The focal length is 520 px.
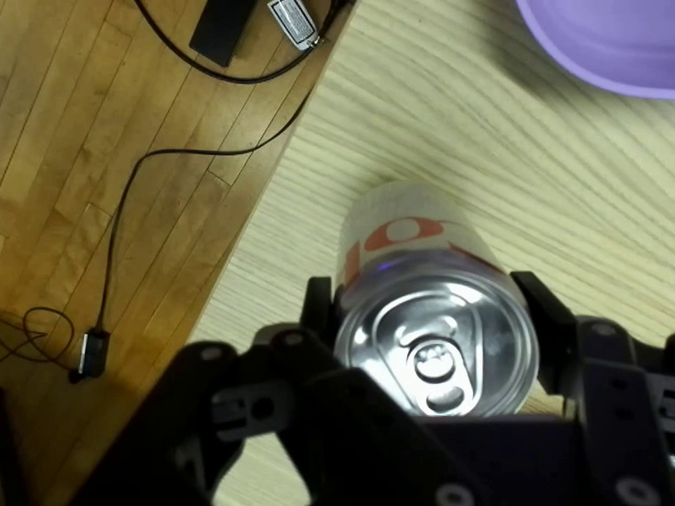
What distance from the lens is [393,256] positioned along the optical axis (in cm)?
15.3

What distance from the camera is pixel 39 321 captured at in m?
1.129

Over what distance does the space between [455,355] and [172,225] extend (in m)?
0.959

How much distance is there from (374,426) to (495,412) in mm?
71

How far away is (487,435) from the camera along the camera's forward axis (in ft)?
0.310

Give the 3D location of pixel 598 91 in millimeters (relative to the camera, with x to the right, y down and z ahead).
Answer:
(111, -69, 223)

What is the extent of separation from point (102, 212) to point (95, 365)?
357 mm

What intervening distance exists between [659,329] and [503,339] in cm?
16.1

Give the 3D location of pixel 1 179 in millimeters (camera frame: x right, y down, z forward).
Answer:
(-674, -148, 1019)

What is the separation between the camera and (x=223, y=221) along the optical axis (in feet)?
3.325

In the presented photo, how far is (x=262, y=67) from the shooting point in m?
0.905

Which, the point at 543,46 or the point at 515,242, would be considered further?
the point at 515,242

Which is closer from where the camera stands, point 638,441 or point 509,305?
point 638,441

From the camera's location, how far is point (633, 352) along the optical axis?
0.389 ft

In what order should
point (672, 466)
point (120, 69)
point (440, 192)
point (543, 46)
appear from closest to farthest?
point (672, 466) → point (543, 46) → point (440, 192) → point (120, 69)

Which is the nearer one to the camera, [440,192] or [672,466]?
[672,466]

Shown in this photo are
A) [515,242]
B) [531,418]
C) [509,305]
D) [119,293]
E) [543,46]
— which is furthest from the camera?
[119,293]

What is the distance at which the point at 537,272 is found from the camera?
25.2cm

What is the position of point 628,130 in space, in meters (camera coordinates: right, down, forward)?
(0.126, -0.053, 0.227)

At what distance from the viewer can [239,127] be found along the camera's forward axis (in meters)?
0.945

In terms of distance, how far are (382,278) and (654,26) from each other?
166 millimetres

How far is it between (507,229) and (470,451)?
0.566ft

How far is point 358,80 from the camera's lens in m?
0.230
